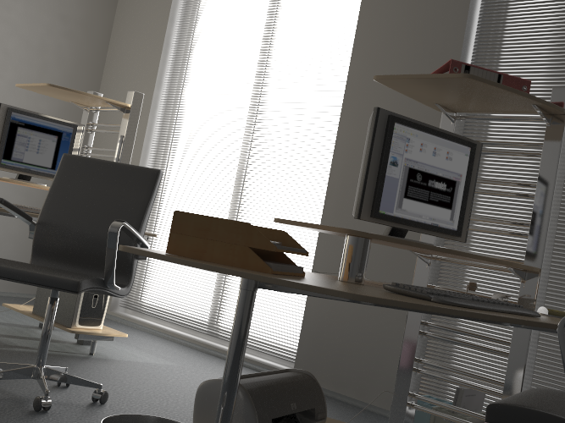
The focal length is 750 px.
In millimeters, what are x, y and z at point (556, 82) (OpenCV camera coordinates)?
(1385, -655, 3708)

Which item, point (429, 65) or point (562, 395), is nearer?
point (562, 395)

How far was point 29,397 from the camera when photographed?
10.5ft

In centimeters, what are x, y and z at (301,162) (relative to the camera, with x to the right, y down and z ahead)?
(13, -33, 503)

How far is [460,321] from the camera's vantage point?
3.88 meters

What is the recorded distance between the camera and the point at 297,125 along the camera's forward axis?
5.11 m

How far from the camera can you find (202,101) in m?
5.68

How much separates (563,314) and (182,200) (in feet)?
11.9

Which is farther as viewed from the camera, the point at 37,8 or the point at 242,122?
the point at 37,8

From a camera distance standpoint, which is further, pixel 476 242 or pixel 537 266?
pixel 476 242

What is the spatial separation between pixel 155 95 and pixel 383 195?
3.91 m

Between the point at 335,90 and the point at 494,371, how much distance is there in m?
2.14

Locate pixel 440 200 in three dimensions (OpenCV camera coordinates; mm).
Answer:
(557, -37, 2609)

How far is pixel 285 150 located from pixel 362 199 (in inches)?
104

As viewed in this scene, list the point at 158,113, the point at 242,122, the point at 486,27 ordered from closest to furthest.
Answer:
the point at 486,27
the point at 242,122
the point at 158,113

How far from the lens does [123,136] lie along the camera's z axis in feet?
15.3

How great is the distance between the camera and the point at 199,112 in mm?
5688

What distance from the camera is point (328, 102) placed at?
478 centimetres

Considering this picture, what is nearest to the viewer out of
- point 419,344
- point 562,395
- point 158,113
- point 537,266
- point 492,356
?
point 562,395

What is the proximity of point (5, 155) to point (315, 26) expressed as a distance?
6.84 ft

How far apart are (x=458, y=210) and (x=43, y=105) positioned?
451 cm

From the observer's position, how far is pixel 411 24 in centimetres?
433

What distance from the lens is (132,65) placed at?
20.7 ft
